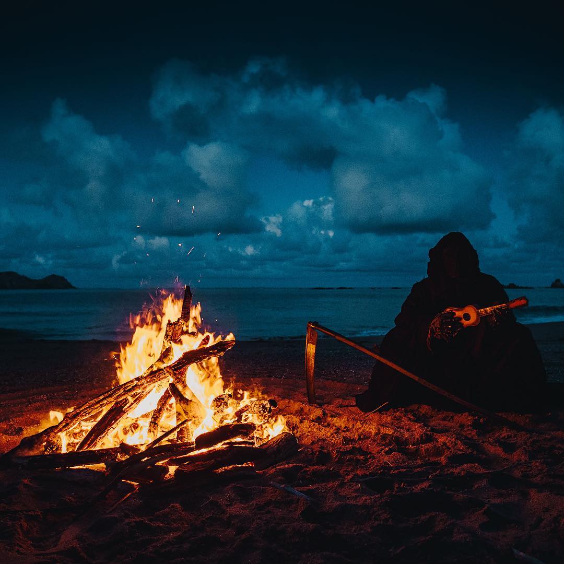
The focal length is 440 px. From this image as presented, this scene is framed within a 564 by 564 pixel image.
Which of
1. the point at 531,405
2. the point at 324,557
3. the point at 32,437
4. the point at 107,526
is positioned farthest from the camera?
the point at 531,405

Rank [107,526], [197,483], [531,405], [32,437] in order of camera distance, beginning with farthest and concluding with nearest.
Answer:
[531,405] > [32,437] > [197,483] > [107,526]

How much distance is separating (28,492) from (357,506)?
8.86 feet

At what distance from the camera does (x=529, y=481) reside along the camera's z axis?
12.4 feet

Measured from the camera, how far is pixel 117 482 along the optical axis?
12.0 feet

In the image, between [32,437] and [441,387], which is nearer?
[32,437]

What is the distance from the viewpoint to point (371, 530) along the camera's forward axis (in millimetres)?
2969

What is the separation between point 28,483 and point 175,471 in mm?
1254

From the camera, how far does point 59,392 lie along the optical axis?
302 inches

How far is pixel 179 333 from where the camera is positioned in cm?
564

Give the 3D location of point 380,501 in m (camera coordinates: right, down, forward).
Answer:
(0.75, 1.67, 3.33)

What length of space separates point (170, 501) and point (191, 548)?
0.81 metres

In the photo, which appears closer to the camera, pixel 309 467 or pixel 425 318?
pixel 309 467

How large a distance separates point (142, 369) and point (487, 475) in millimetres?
4307

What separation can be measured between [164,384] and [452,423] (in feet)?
11.7

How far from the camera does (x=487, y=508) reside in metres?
3.22

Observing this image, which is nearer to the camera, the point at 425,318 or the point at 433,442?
the point at 433,442

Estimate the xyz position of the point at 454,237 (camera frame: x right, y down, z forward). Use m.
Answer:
(2.35, -0.61, 5.96)

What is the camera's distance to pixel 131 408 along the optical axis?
4930 millimetres

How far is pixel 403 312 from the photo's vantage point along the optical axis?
6277mm

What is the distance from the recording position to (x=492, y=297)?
6059 millimetres

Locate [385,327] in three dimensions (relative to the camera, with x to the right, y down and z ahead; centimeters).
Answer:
(704, 312, 2988)

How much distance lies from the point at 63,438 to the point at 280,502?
2717mm
